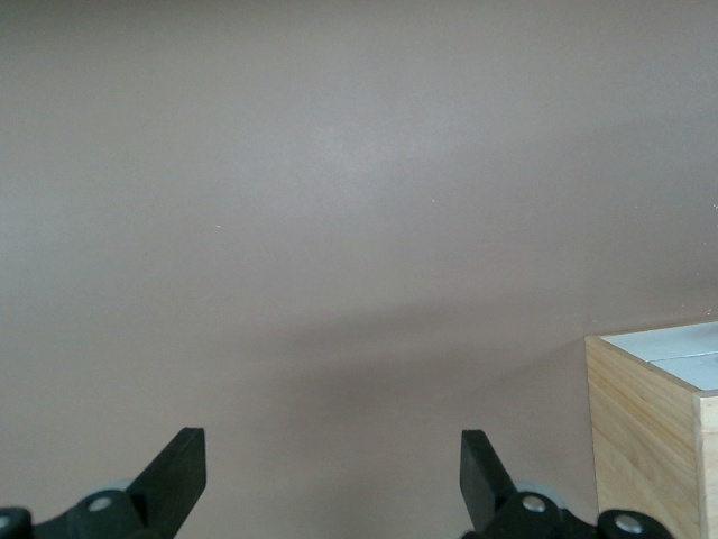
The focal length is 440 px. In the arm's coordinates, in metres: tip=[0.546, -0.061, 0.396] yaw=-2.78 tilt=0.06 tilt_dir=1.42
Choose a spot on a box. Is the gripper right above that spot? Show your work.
Box: at (654, 376)
Where the gripper would land: (364, 276)
Error right in the image ≈ 0.296 m
Error up in the image ≈ -0.085 m
Image right, in the arm's axes = (cos(yaw), sin(yaw)) = (cos(-2.78), sin(-2.78)) = (-0.935, -0.354)
Image up, in the arm's axes = (-sin(yaw), cos(yaw)) = (0.354, -0.935)
Move = error right * image right + error up * image up = 0.296 * (-0.935, -0.354) + (-0.085) * (0.354, -0.935) = (-0.307, -0.025) m
Target = tip + move = (0.546, -0.061) + (-0.307, -0.025) = (0.239, -0.086) m
Length of the move = sqrt((-0.307)^2 + (-0.025)^2) = 0.308 m
Lined up (within 0.02 m)? 0.308 >= 0.02, so no
